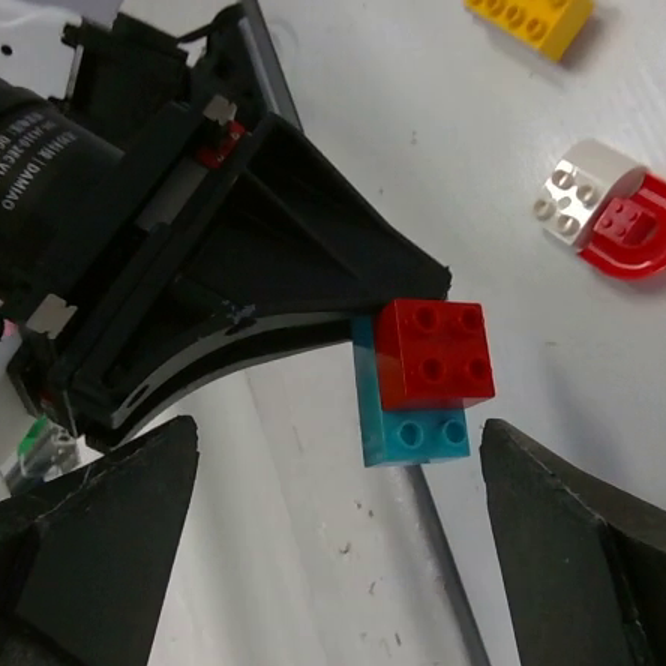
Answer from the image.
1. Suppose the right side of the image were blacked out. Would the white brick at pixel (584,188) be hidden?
Yes.
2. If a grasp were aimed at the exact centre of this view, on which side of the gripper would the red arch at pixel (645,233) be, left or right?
Right.
